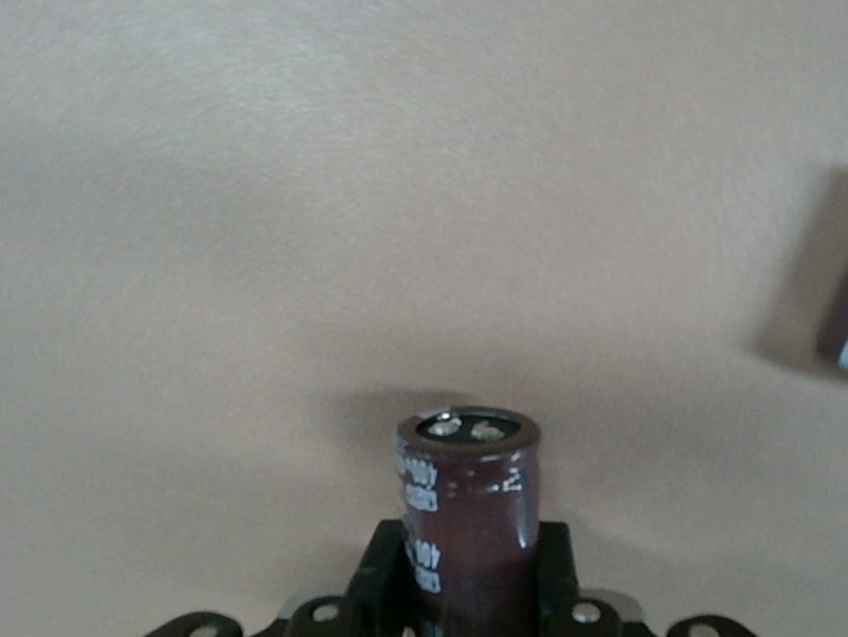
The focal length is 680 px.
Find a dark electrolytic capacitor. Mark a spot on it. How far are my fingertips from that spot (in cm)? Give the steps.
Where the fingertips would meet: pixel (471, 586), depth ≈ 16.4 cm
Dark electrolytic capacitor: pixel (467, 457), depth ≈ 12.4 cm
Forward = object depth - fingertip depth = 12.4 - 16.4 = -4.0 cm
Right of the fingertips ≈ 0.2 cm
Down from the fingertips ≈ -3.9 cm
Distance = sqrt(forward^2 + right^2 + down^2) = sqrt((-4.0)^2 + 0.2^2 + (-3.9)^2) = 5.6 cm
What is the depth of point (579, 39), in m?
0.152
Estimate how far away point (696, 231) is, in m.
0.160
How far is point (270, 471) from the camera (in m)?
0.164
